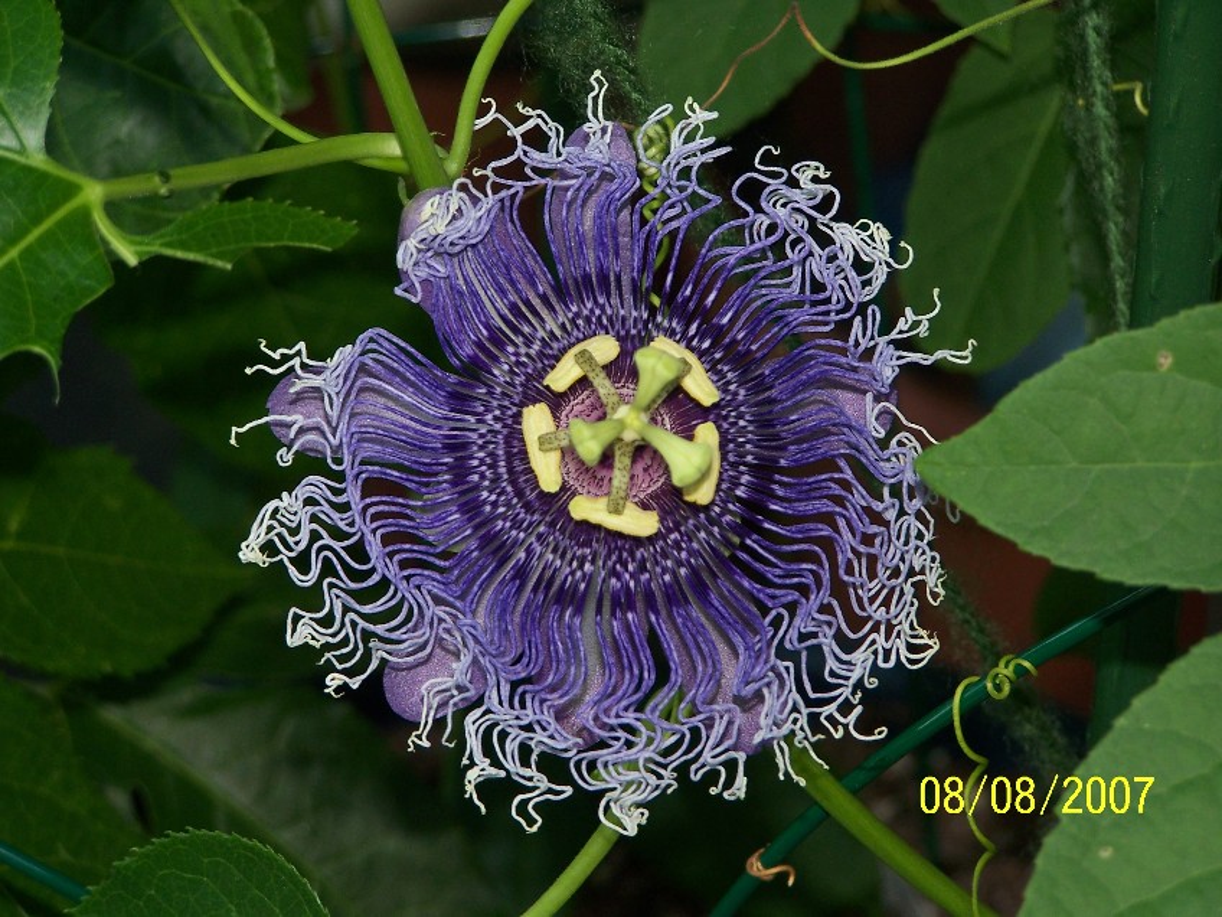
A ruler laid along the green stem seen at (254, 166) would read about 3.8 cm.
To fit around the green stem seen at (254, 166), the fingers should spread 0.3 cm.
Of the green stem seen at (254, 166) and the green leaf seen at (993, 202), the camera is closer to the green stem.
